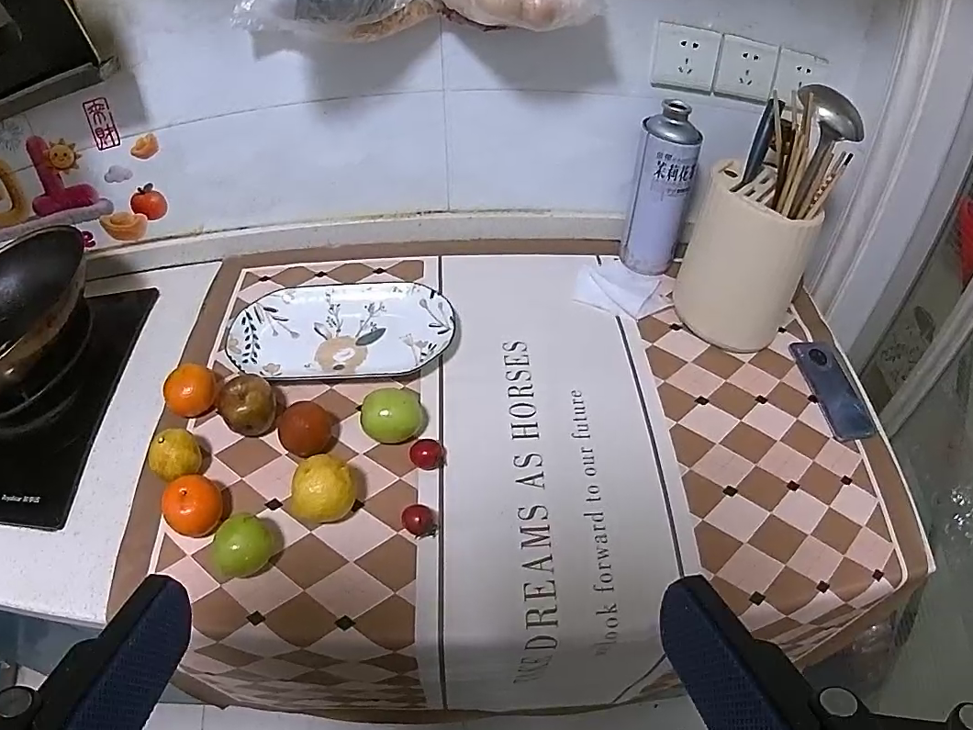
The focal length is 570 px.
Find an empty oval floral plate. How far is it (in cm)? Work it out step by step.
Position in the image: (269, 331)
Opposite edges: (225, 335), (460, 325)
Span in pixels = √((460 − 225)² + (335 − 325)²) = 235 px
Physical span ≈ 29.2 cm
Distance = focal length × physical span ÷ span in pixels = 570 × 29.2 ÷ 235 = 70.8 cm
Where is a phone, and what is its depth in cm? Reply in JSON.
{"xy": [833, 391], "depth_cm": 58.9}
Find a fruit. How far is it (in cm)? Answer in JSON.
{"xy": [246, 544], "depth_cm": 48.3}
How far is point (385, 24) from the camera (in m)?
0.517
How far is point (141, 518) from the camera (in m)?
0.552
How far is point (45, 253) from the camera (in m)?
0.680
